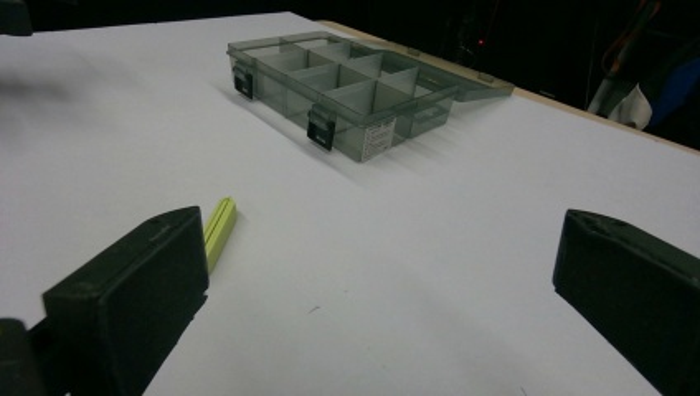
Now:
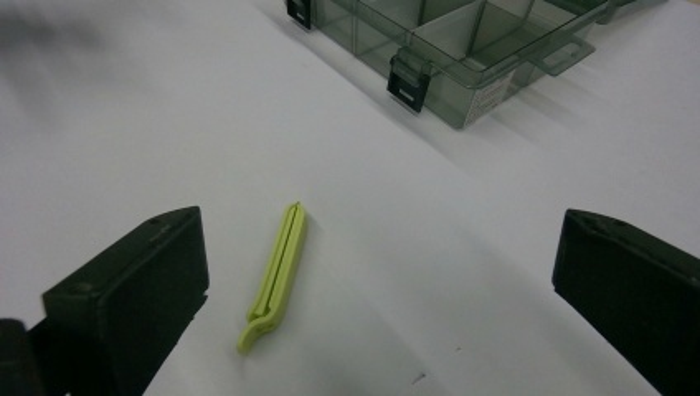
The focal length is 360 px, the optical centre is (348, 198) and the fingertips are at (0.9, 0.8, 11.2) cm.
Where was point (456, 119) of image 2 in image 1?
[357, 155]
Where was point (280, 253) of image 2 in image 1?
[211, 228]
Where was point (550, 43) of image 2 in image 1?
[418, 106]
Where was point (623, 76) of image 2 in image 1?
[478, 135]
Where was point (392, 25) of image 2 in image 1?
[309, 91]
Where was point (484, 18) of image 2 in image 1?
[378, 92]
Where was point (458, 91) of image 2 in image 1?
[355, 133]
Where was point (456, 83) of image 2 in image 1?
[351, 124]
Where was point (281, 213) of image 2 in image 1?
[214, 206]
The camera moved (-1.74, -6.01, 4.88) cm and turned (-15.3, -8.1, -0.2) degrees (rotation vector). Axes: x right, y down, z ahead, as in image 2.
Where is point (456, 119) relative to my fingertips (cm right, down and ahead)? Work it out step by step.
Match in image 1: (357, 155)
Lens distortion: small
Without the rotation = (357, 155) rotated by (15.3, 8.1, 0.2) degrees = (412, 50)
Parallax in y = 50 - 119 = -69 px
Pixels from centre = 50 - 198 = -148 px
Depth = (focal length * move down - pixels from centre * move ahead) / parallax = (360 * (-6.01) - (-148) * 4.88) / (-69) = (-2163.6 - (-722.24)) / (-69) = -1441.36 / (-69) = 20.9 cm
Right of the camera = (x - centre x) * depth / focal length = (456 - 348) * 20.9 / 360 = 6.3 cm
Down from the camera = (y - centre y) * depth / focal length = (119 - 198) * 20.9 / 360 = -4.6 cm
From the fingertips = (right, down, depth) - fingertips = (6.3, -4.6, 20.9) - (0.9, 0.8, 11.2) = (5.4, -5.4, 9.7) cm
Between the fingers? no
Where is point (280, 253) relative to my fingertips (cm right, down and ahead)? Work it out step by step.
Match in image 1: (211, 228)
Lens distortion: small
Without the rotation = (211, 228) rotated by (15.3, 8.1, 0.2) degrees = (266, 131)
Parallax in y = 131 - 253 = -122 px
Pixels from centre = 131 - 198 = -67 px
Depth = (focal length * move down - pixels from centre * move ahead) / parallax = (360 * (-6.01) - (-67) * 4.88) / (-122) = (-2163.6 - (-326.96)) / (-122) = -1836.64 / (-122) = 15.1 cm
Right of the camera = (x - centre x) * depth / focal length = (280 - 348) * 15.1 / 360 = -2.9 cm
Down from the camera = (y - centre y) * depth / focal length = (253 - 198) * 15.1 / 360 = 2.3 cm
From the fingertips = (right, down, depth) - fingertips = (-2.9, 2.3, 15.1) - (0.9, 0.8, 11.2) = (-3.8, 1.5, 3.9) cm
Between the fingers? no
